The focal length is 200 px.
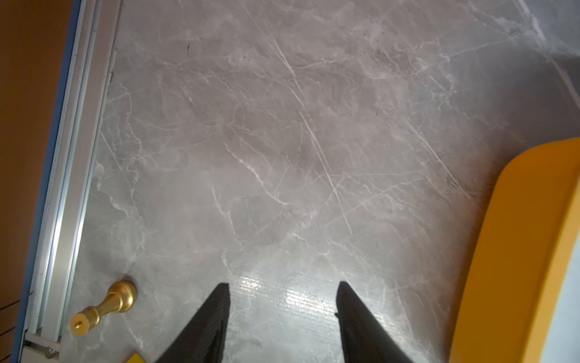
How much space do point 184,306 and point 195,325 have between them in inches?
6.76

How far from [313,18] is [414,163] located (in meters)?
0.16

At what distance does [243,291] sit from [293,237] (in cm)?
7.2

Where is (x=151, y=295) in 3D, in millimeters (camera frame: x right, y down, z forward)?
(-136, 113, 208)

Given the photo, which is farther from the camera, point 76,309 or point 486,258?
point 76,309

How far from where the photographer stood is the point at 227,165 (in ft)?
0.65

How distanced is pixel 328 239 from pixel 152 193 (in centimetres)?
18.0

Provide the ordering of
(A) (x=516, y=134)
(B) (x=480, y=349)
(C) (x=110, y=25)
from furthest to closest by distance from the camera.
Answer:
(C) (x=110, y=25) > (A) (x=516, y=134) > (B) (x=480, y=349)

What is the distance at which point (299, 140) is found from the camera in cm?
19.3

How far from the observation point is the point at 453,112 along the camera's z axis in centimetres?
18.1

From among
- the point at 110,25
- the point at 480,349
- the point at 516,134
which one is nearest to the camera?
the point at 480,349

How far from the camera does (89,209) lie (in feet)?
0.69

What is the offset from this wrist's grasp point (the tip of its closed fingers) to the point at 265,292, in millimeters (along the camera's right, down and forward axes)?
(-18, 54, 104)

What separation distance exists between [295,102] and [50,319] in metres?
0.34

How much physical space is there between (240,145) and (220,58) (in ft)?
0.27

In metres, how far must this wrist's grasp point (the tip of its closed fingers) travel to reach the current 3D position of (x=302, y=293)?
0.12

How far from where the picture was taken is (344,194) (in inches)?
7.50

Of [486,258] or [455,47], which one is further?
[455,47]

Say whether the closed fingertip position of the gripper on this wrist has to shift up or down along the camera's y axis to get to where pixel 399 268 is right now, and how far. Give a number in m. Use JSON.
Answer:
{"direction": "down", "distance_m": 0.028}

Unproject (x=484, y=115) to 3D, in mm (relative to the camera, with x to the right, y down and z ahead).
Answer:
(177, -52, 179)

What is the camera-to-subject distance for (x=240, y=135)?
0.648 feet

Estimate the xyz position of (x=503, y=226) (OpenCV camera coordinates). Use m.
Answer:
(0.165, 0.034, 0.152)

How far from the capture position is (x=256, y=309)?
20.0 centimetres

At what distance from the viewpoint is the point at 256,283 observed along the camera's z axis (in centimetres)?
19.9

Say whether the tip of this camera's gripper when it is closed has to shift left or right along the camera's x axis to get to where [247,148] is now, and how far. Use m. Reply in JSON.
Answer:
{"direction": "left", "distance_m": 0.035}

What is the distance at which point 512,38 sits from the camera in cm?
17.6

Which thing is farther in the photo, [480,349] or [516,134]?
[516,134]
